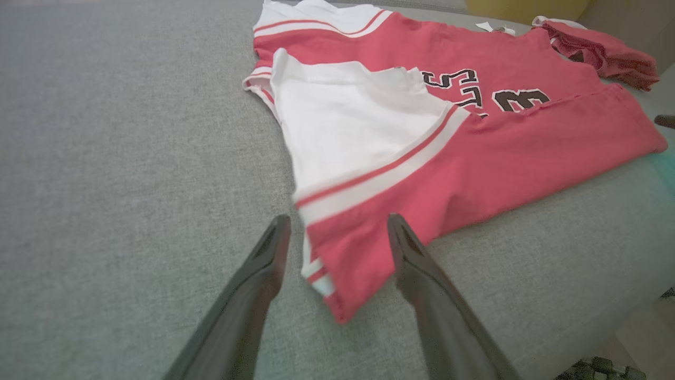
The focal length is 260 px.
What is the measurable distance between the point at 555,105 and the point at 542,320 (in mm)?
212

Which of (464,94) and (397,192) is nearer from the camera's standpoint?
(397,192)

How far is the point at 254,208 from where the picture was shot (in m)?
0.141

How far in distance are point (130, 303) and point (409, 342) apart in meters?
0.129

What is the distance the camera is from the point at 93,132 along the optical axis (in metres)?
0.149

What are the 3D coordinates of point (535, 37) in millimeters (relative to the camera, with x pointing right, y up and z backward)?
(274, 226, -341)

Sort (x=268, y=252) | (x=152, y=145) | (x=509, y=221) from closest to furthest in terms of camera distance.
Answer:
(x=268, y=252) < (x=152, y=145) < (x=509, y=221)

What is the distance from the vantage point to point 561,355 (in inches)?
5.67

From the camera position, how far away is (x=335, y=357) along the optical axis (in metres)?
0.115

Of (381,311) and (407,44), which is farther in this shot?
(407,44)

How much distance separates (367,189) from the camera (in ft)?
0.457

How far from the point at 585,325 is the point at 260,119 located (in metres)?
0.252

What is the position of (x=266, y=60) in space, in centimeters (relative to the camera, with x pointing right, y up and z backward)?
(-5.8, 11.4, -20.8)

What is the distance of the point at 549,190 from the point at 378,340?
0.173 m

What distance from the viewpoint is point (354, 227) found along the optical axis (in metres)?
0.131

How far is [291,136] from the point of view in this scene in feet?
0.516

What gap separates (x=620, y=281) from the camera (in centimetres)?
17.4

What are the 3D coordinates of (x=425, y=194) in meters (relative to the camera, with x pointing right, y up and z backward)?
(0.052, 0.004, -0.150)

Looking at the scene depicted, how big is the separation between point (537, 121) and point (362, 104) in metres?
0.160

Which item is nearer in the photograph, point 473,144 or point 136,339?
point 136,339

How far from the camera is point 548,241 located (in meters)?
0.173

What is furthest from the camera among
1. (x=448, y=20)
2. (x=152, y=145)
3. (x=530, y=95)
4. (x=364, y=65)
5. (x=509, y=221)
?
(x=448, y=20)

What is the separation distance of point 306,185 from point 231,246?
0.049 meters
